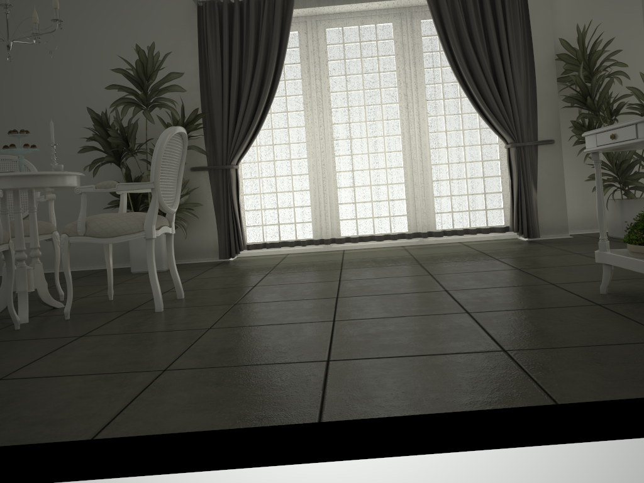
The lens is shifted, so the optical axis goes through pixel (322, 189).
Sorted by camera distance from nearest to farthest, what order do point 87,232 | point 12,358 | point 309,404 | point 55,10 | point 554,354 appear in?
point 309,404 → point 554,354 → point 12,358 → point 87,232 → point 55,10

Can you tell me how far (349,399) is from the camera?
5.15 ft

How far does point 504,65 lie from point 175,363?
4.34 meters

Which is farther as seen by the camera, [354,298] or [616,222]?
[616,222]

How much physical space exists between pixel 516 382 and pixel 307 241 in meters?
4.05

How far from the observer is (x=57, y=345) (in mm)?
2485

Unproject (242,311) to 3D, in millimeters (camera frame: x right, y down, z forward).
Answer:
(-423, 652, 2950)

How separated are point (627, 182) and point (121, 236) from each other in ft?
14.0

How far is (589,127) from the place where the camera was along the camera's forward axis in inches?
208

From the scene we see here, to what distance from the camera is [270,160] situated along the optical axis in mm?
5601

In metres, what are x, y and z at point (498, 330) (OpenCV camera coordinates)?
(0.70, 0.56, 2.20)

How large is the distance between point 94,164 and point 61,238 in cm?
223

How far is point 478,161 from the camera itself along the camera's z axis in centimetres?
552

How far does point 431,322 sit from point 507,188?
135 inches

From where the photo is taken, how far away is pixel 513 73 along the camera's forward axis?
529cm

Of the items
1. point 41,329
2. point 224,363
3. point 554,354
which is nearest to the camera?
point 554,354

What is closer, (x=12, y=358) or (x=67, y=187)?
(x=12, y=358)

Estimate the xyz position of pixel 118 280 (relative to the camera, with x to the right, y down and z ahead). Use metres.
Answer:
(-1.72, 0.77, 4.69)

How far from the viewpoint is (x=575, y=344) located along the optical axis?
6.36 ft

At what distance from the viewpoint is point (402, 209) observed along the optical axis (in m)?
5.56

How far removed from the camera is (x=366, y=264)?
453 centimetres

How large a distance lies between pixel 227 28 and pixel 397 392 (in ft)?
14.9

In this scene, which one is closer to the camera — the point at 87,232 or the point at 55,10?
the point at 87,232
